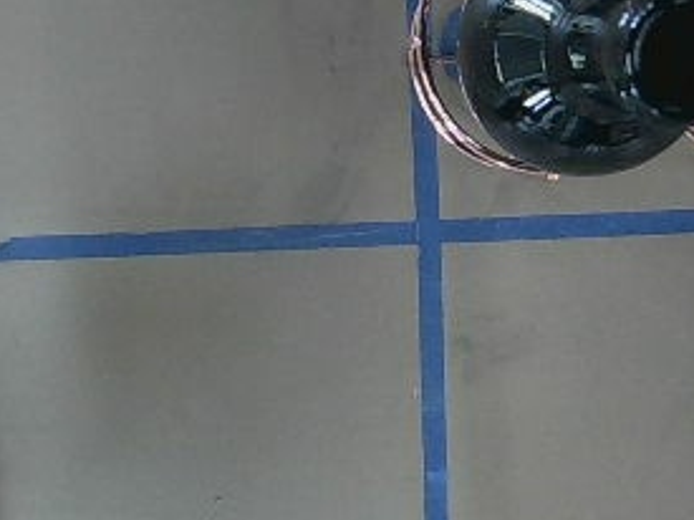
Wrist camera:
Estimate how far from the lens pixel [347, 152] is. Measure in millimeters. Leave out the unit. 480
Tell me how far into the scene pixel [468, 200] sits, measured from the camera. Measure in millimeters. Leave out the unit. 480
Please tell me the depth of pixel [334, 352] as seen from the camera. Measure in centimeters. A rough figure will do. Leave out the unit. 49
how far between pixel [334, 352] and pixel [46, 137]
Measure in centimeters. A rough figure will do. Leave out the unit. 15
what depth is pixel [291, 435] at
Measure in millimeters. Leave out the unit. 492
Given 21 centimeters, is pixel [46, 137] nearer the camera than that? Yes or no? no
